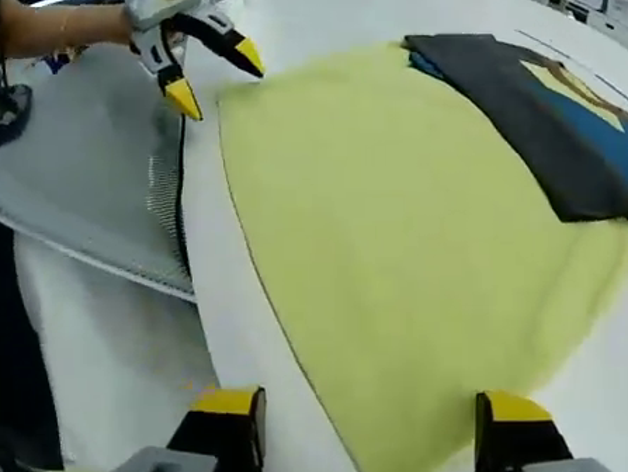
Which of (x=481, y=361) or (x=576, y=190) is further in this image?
(x=576, y=190)

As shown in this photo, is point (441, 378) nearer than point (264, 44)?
Yes

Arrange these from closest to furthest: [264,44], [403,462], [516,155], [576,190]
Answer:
[403,462] → [576,190] → [516,155] → [264,44]

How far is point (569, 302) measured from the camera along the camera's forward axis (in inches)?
4.30

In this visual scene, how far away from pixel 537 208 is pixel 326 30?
0.413 m

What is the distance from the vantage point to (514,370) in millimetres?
101

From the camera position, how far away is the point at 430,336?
0.120 meters

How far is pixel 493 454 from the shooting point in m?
0.053

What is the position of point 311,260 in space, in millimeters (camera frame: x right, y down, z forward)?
(-2, 13, 156)

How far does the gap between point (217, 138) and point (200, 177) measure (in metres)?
0.049

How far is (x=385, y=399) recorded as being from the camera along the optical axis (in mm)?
109

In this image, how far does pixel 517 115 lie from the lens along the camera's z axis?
0.194 meters

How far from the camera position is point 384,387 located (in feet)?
0.370

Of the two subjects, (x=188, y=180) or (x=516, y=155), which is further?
(x=188, y=180)

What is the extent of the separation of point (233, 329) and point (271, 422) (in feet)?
0.165

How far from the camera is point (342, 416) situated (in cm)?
10.9

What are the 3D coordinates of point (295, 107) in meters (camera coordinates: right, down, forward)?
(-0.020, -0.115, 0.249)

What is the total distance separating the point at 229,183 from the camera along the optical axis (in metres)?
0.206

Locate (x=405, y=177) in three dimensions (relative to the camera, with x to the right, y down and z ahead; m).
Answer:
(0.056, -0.037, 0.176)

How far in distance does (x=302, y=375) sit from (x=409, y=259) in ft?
0.255

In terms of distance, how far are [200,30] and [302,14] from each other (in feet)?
1.183

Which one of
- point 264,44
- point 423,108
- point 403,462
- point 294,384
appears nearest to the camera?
point 403,462

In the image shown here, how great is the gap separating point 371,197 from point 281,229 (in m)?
0.056
